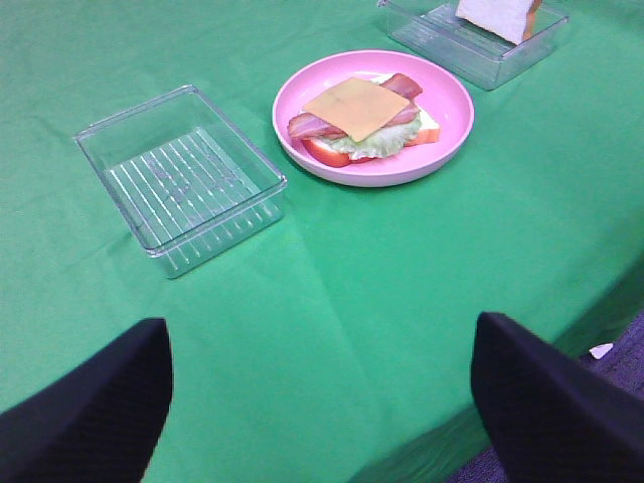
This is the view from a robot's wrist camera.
Input: Tool tip moves 0.2 metres along its heading. Still short of the thin yellow cheese slice @ (358, 106) afterwards?
A) Yes
B) No
Output: A
Input: Tell me the sideways offset of the thin yellow cheese slice @ (358, 106) relative to the end effector.
A) 0.046 metres to the left
B) 0.046 metres to the right
Output: B
